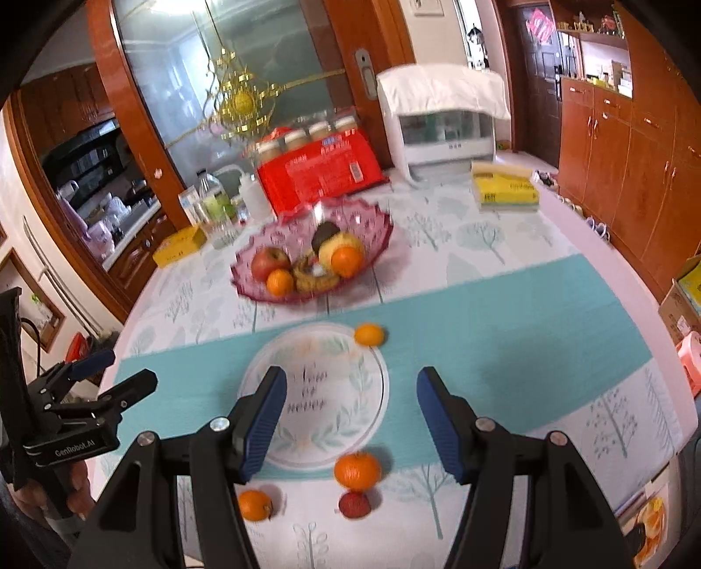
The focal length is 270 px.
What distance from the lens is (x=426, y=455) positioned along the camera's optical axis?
0.763 ft

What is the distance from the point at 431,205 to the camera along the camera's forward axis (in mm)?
529

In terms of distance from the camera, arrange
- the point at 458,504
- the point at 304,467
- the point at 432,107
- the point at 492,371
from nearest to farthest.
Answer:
1. the point at 458,504
2. the point at 304,467
3. the point at 492,371
4. the point at 432,107

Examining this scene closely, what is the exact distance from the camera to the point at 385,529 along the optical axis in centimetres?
18.8

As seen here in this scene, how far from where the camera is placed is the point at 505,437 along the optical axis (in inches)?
2.60

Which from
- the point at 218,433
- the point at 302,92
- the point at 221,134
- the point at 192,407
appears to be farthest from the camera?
the point at 221,134

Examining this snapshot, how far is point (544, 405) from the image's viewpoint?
0.737 feet

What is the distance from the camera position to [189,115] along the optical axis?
1.809 ft

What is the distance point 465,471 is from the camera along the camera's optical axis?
0.061 meters

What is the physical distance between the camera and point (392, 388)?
29.5 cm

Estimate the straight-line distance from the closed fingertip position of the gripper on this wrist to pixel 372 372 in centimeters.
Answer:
19.4

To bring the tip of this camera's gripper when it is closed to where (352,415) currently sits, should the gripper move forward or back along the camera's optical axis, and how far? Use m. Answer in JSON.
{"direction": "forward", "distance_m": 0.155}

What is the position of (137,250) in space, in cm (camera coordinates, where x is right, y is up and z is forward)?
(-136.4, 32.4, 127.9)

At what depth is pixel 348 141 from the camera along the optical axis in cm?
56.2

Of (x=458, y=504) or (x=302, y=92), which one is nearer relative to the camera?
(x=458, y=504)

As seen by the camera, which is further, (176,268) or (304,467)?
(176,268)

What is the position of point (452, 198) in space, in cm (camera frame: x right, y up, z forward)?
(22.5, 23.1, 53.7)

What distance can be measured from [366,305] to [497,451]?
0.331 m

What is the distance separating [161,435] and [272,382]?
38.0 cm

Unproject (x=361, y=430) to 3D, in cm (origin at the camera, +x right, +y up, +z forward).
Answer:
(1.1, -14.1, 27.0)

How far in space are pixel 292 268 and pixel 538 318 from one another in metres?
0.383

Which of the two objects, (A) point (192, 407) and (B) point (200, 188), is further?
(B) point (200, 188)

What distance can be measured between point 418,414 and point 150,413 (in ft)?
1.428

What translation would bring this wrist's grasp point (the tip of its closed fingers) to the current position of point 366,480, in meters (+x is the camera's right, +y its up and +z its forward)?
(0.013, -0.124, 0.072)

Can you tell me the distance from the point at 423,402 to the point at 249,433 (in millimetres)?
73

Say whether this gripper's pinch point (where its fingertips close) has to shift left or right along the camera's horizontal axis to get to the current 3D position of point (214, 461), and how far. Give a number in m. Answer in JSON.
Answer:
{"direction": "left", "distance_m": 0.040}

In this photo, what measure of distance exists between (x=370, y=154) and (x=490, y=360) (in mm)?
545
